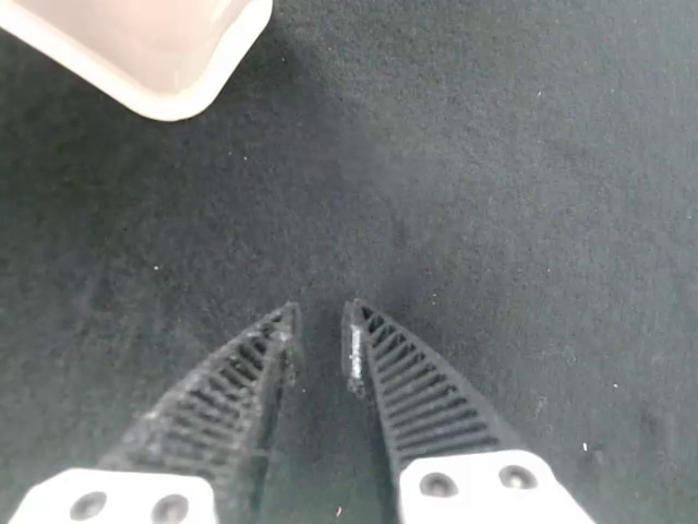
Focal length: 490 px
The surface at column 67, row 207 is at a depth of 14.7 cm.
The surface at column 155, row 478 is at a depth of 7.8 cm.
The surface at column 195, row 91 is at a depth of 16.7 cm.
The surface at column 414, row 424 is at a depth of 9.3 cm.
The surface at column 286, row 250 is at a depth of 16.9 cm.
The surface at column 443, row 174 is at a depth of 20.0 cm.
